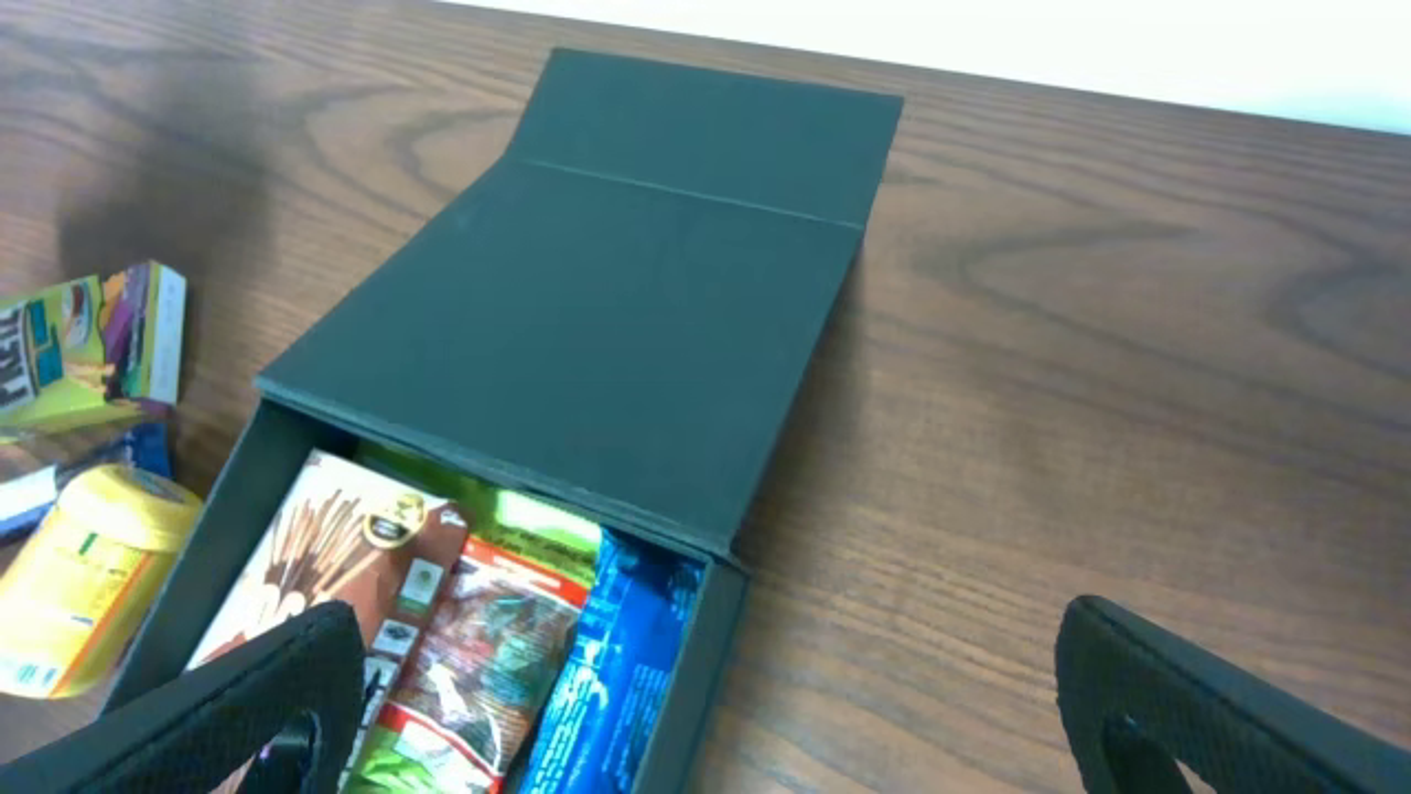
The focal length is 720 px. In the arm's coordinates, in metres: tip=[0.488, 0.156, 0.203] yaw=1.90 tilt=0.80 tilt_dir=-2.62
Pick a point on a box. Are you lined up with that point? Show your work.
Box: pixel (565, 349)
Where the gripper would land if it went straight down: (802, 655)
Error right in the image ~ -0.085 m
Error up in the image ~ 0.115 m
Image right, in the arm's axes = (cos(yaw), sin(yaw)) = (cos(1.90), sin(1.90)) = (-0.323, 0.946)
Image up, in the arm's axes = (-sin(yaw), cos(yaw)) = (-0.946, -0.323)
Move = error right * image right + error up * image up = -0.085 * (-0.323, 0.946) + 0.115 * (-0.946, -0.323) = (-0.081, -0.118) m
Goal = tip + move = (0.488, 0.156) + (-0.081, -0.118) = (0.407, 0.038) m
Length of the move = sqrt((-0.081)**2 + (-0.118)**2) = 0.143 m
Lined up (within 0.02 m)? 0.143 >= 0.02, so no
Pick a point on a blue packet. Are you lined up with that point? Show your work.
Blue packet: pixel (609, 691)
Where the gripper would land if it went straight down: (802, 655)
Error right in the image ~ -0.067 m
Error up in the image ~ -0.013 m
Image right, in the arm's axes = (cos(yaw), sin(yaw)) = (cos(1.90), sin(1.90)) = (-0.323, 0.946)
Image up, in the arm's axes = (-sin(yaw), cos(yaw)) = (-0.946, -0.323)
Move = error right * image right + error up * image up = -0.067 * (-0.323, 0.946) + (-0.013) * (-0.946, -0.323) = (0.034, -0.059) m
Goal = tip + move = (0.488, 0.156) + (0.034, -0.059) = (0.522, 0.097) m
Length of the move = sqrt(0.034**2 + (-0.059)**2) = 0.068 m
Lined up (within 0.02 m)? 0.068 >= 0.02, so no
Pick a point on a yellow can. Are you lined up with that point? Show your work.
Yellow can: pixel (91, 570)
Where the gripper would land if it went straight down: (802, 655)
Error right in the image ~ -0.300 m
Error up in the image ~ 0.033 m
Image right, in the arm's axes = (cos(yaw), sin(yaw)) = (cos(1.90), sin(1.90)) = (-0.323, 0.946)
Image up, in the arm's axes = (-sin(yaw), cos(yaw)) = (-0.946, -0.323)
Move = error right * image right + error up * image up = -0.300 * (-0.323, 0.946) + 0.033 * (-0.946, -0.323) = (0.066, -0.294) m
Goal = tip + move = (0.488, 0.156) + (0.066, -0.294) = (0.554, -0.138) m
Length of the move = sqrt(0.066**2 + (-0.294)**2) = 0.301 m
Lined up (within 0.02 m)? 0.301 >= 0.02, so no
